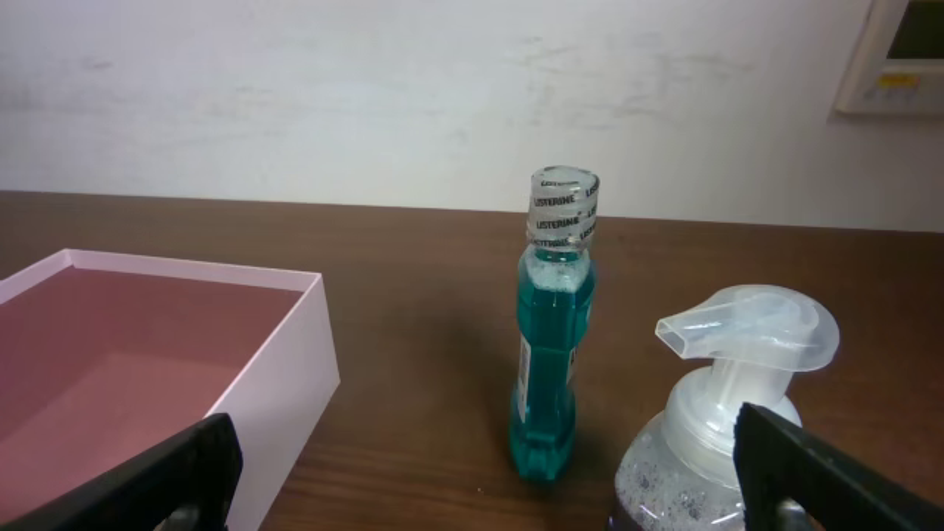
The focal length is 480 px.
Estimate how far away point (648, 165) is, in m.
0.571
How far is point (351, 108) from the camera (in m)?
0.576
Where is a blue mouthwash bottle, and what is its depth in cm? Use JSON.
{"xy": [555, 266], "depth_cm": 21.6}
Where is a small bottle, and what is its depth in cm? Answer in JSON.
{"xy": [758, 326], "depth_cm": 13.8}
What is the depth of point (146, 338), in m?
0.361
